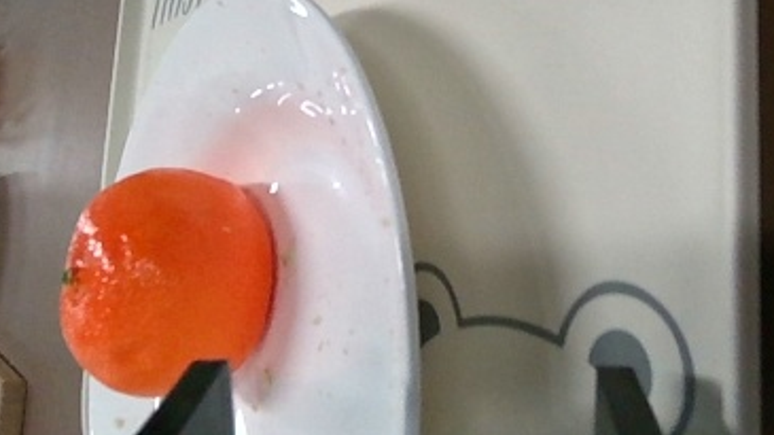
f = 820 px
* **the cream bear-print tray at (x=594, y=11) forward offset from the fingertips along the approach axis:** 0.9 in
* **jaw tip to the orange at (x=168, y=276) distance:** 4.2 in
* **TCP delta to the white plate at (x=342, y=204):** 1.0 in to the left, 0.9 in up, 2.8 in forward
